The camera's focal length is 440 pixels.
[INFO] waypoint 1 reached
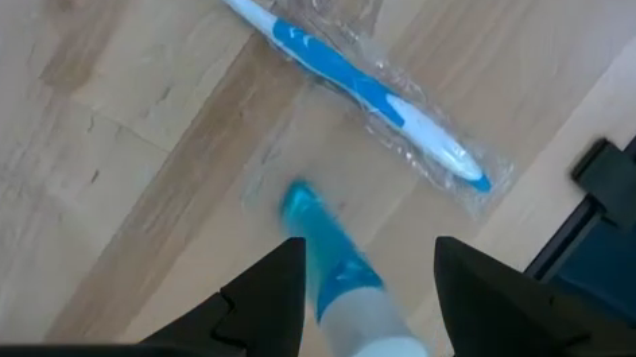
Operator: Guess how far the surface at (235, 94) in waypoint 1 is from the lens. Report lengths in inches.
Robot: 6.2
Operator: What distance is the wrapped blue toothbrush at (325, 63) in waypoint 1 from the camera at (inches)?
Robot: 6.0
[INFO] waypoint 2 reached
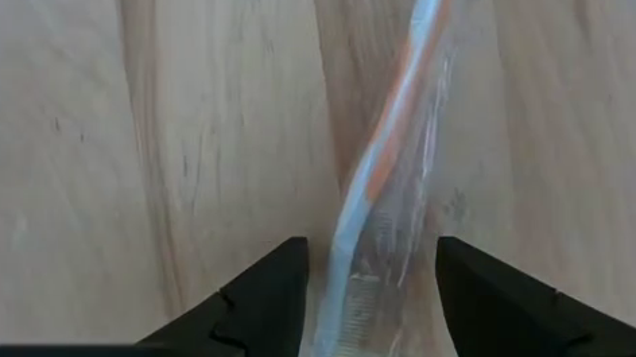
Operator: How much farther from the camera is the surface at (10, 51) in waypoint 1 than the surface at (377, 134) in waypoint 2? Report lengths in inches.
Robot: 1.2
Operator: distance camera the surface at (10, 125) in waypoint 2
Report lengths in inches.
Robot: 3.8
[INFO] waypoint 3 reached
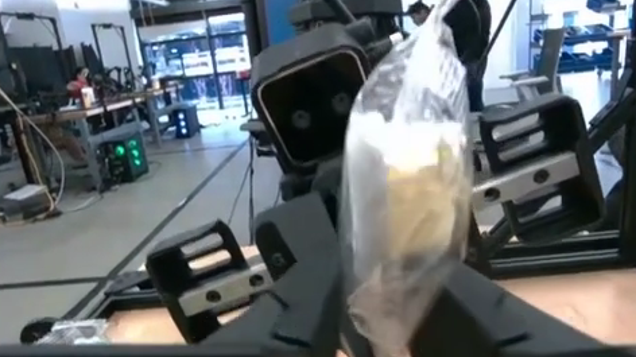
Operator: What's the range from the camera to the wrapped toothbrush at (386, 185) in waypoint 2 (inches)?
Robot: 4.2
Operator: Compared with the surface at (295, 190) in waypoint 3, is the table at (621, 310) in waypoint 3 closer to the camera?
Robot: nope
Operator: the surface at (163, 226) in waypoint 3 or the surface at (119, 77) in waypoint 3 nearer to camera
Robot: surface at (163, 226) in waypoint 3
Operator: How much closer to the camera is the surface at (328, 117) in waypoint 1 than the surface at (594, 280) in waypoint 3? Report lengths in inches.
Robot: 14.8
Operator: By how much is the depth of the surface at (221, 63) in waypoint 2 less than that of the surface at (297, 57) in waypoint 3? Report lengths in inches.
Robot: 2.9
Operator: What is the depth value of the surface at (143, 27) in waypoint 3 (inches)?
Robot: 201.2
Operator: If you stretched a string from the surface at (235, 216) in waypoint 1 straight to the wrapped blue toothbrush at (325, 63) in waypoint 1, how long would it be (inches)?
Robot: 2.7
